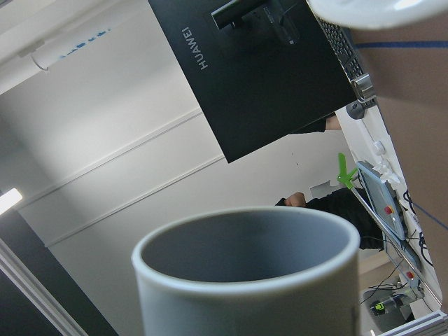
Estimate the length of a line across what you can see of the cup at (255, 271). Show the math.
Physical size ≈ 7.5 cm
Endpoints: (135, 271), (356, 271)
Size in pixels = 356 − 135 = 221 px
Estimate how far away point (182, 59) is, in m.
0.731
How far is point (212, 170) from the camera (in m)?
2.758
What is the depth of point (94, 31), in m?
2.089
